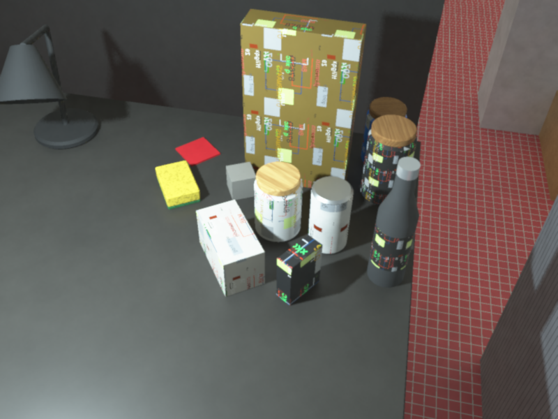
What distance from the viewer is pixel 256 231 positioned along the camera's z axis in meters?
1.012

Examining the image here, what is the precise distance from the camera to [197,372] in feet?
2.666

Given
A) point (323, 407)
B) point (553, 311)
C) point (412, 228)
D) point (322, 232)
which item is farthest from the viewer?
point (553, 311)

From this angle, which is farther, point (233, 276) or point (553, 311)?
point (553, 311)

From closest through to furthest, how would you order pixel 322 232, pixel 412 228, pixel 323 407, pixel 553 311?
1. pixel 323 407
2. pixel 412 228
3. pixel 322 232
4. pixel 553 311

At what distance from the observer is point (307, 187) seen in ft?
3.594

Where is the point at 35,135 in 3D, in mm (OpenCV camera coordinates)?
(-494, -150, 1176)

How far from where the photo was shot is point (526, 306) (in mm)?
1328

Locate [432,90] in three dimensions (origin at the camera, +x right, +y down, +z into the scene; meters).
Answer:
(0.727, -0.562, 2.733)

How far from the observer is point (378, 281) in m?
0.923

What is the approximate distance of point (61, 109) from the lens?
1.184 meters

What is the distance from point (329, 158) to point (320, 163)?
21 mm

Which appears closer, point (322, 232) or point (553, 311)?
point (322, 232)

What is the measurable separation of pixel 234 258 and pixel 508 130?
1.990m

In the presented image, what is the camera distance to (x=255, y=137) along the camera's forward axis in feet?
3.430

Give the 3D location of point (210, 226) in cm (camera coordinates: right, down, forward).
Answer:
(-10.7, 2.7, 91.1)

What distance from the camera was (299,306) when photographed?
897 mm

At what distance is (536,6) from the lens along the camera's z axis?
2125 mm

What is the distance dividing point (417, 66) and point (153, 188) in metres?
0.728

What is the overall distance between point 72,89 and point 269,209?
3.332 ft

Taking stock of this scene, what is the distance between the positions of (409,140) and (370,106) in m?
0.142

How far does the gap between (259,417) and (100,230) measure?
1.456 ft
